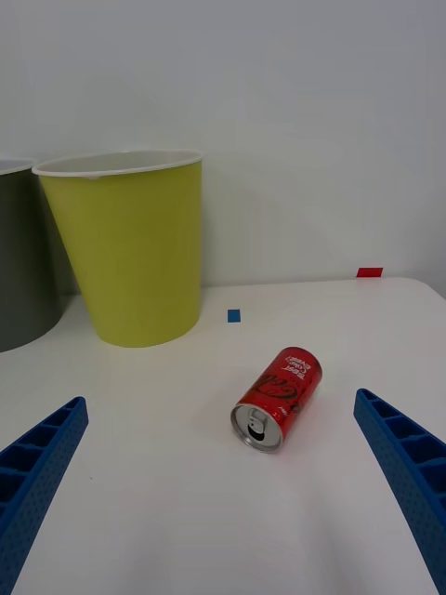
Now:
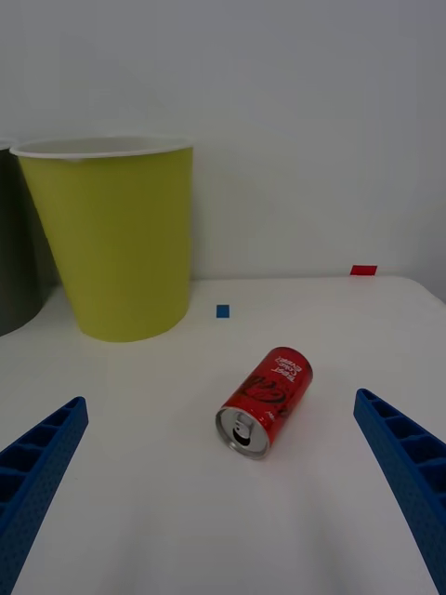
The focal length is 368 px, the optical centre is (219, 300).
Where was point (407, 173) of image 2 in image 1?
[408, 177]
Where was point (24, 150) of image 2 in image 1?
[45, 169]
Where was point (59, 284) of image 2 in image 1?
[78, 294]
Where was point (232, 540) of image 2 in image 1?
[250, 527]
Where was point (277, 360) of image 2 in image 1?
[287, 359]
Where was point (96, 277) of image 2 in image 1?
[113, 286]
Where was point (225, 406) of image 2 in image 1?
[240, 403]
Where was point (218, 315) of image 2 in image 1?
[229, 320]
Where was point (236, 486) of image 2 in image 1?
[252, 478]
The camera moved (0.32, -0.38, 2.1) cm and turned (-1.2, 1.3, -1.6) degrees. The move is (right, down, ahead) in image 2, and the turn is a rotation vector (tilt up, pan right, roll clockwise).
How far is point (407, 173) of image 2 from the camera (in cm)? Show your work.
Same point in image 1: (408, 177)
Lens distortion: small
With the camera's turn undone = (408, 177) rotated by (1.2, -1.3, 1.6) degrees = (402, 175)
Shift in x = 402 - 407 = -5 px, too small to triangulate
Estimated depth ~ 54.9 cm
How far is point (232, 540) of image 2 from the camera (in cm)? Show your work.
Same point in image 1: (250, 527)
Lens distortion: small
With the camera's turn undone = (250, 527) rotated by (1.2, -1.3, 1.6) degrees = (235, 517)
Shift in y = 517 - 540 = -23 px
Pixels from centre = 517 - 300 = 217 px
Depth = (focal length * move down - pixels from centre * move ahead) / shift = (368 * (-0.38) - 217 * 2.1) / (-23) = (-139.84 - 455.7) / (-23) = -595.54 / (-23) = 25.9 cm
